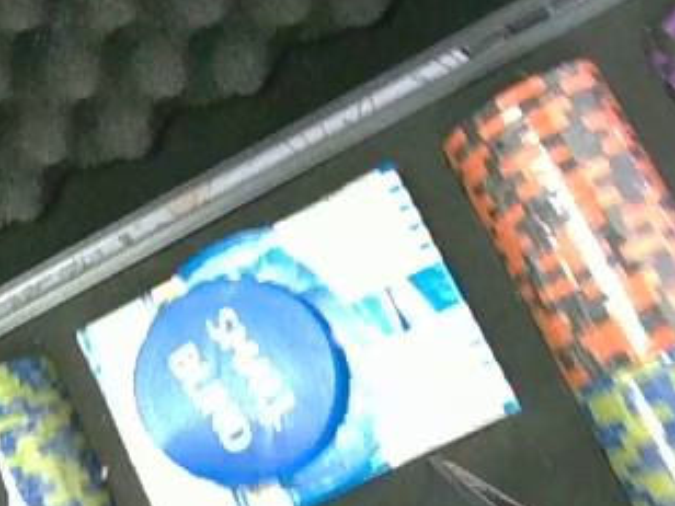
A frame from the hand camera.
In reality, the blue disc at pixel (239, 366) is 4.9 centimetres wide.
